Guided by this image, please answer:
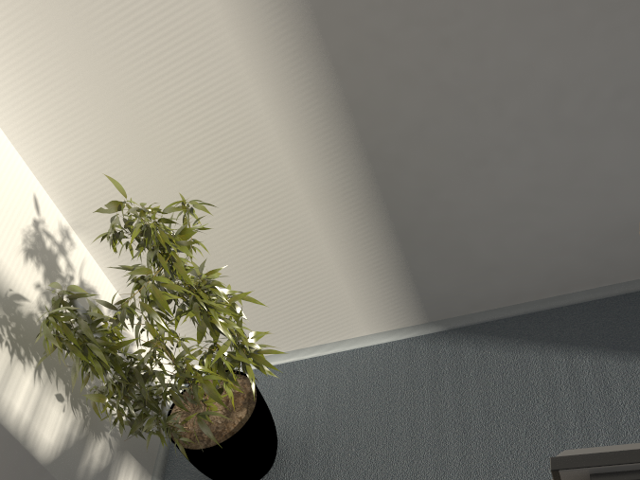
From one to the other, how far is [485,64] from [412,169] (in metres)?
0.42

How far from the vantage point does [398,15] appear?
2368mm

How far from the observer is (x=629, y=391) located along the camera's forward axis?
2.64 meters

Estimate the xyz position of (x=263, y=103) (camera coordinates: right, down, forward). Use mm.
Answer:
(-168, -410, 2579)

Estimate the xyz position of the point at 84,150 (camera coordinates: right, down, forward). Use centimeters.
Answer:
(-74, -28, 273)

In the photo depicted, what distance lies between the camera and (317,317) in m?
3.16

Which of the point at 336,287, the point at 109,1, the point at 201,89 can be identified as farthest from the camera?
the point at 336,287

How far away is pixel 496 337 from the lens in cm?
301

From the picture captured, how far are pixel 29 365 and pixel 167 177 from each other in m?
0.72

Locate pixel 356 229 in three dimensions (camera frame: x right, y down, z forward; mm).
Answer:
(125, -35, 2872)

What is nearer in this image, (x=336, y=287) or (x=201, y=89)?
(x=201, y=89)

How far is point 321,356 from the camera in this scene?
3.25 m

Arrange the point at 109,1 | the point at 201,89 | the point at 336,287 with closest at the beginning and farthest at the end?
the point at 109,1, the point at 201,89, the point at 336,287

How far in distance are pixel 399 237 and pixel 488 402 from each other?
0.64 metres

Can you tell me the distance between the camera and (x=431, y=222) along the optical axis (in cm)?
283

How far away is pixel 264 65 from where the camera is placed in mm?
2497

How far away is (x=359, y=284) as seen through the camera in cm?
304

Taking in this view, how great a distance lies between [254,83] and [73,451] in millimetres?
1261

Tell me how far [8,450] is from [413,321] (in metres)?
1.46

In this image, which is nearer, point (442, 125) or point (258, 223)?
point (442, 125)

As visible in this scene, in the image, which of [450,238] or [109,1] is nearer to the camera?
[109,1]

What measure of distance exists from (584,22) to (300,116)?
87cm

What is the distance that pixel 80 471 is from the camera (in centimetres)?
264
